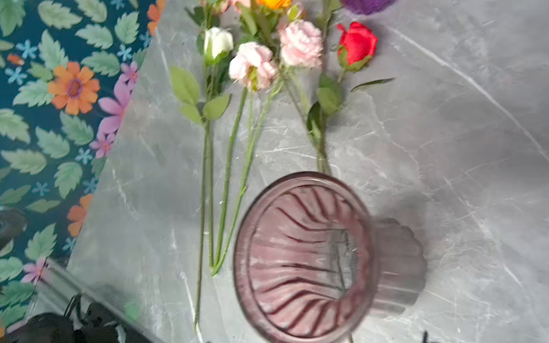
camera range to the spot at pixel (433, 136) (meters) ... 0.35
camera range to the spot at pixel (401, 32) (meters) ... 0.42
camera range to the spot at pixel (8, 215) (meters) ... 0.31
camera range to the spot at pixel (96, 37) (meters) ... 0.77
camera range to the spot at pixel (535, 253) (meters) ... 0.27
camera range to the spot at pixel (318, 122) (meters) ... 0.44
